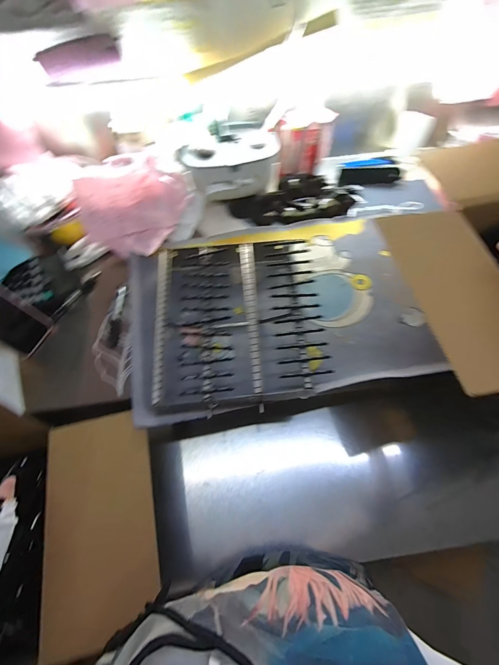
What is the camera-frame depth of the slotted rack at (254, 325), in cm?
55.6
